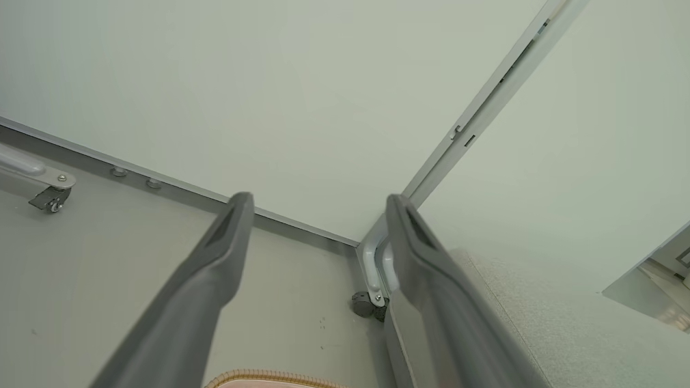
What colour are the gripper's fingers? The gripper's fingers are grey.
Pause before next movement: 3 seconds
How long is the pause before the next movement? The pause before the next movement is 3 seconds.
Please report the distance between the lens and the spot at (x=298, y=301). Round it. 79 centimeters.
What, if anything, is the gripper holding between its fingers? The gripper is not holding anything.
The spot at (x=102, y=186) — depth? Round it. 73 centimeters.
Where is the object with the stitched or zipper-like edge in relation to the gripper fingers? Between them, at the bottom edge
